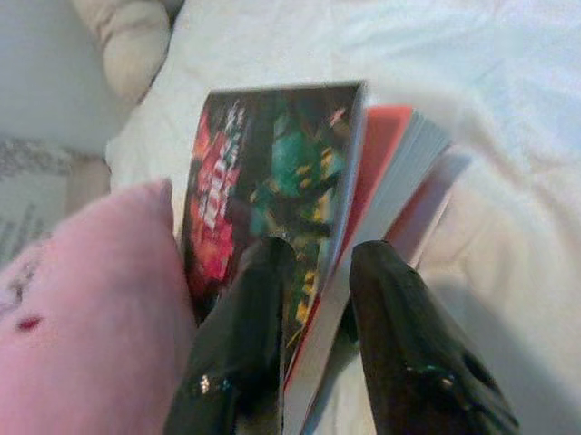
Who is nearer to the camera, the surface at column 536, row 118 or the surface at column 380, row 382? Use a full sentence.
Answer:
Of the surface at column 536, row 118 and the surface at column 380, row 382, nearest the camera position is the surface at column 380, row 382.
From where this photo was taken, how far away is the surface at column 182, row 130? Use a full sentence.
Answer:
The surface at column 182, row 130 sits 43.0 centimetres from the camera.
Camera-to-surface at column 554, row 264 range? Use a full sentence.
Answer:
Along the camera's viewing axis, the surface at column 554, row 264 is 9.6 centimetres out.
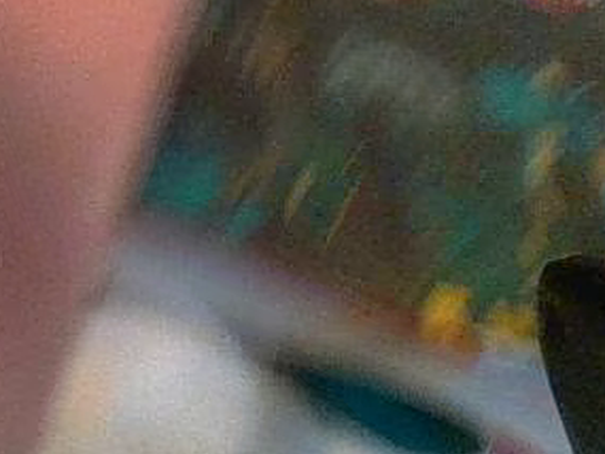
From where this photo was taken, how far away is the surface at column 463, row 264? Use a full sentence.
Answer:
The surface at column 463, row 264 sits 13.2 centimetres from the camera.
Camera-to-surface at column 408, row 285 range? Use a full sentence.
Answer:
Along the camera's viewing axis, the surface at column 408, row 285 is 12.7 centimetres out.
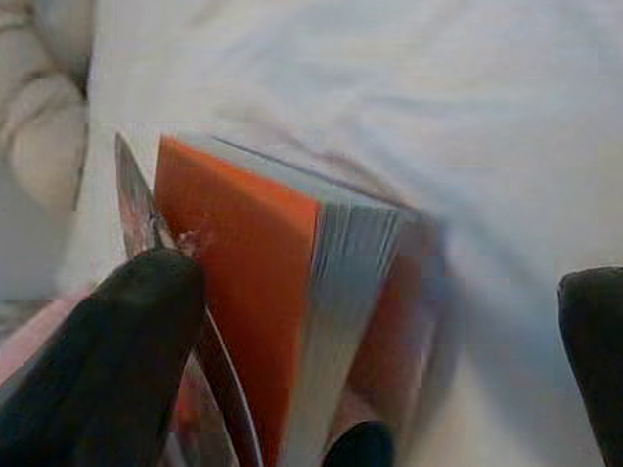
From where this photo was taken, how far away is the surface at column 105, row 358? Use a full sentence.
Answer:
The surface at column 105, row 358 sits 6.7 centimetres from the camera.
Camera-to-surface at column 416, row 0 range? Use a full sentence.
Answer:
Along the camera's viewing axis, the surface at column 416, row 0 is 13.2 centimetres out.
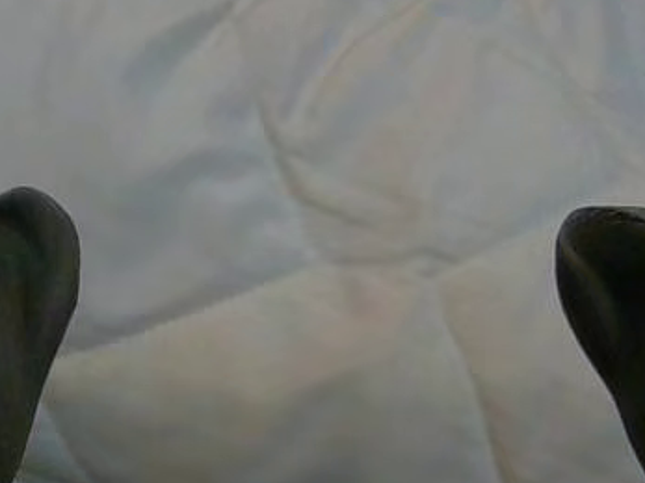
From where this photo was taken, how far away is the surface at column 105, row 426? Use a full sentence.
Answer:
The surface at column 105, row 426 sits 21.7 centimetres from the camera.
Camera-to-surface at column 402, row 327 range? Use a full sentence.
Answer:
Along the camera's viewing axis, the surface at column 402, row 327 is 22.2 centimetres out.
